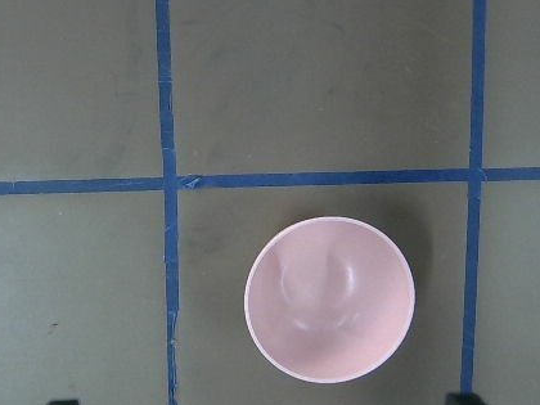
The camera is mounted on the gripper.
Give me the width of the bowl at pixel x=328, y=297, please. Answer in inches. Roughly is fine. 5 in
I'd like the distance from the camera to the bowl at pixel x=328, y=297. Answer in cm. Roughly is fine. 47 cm
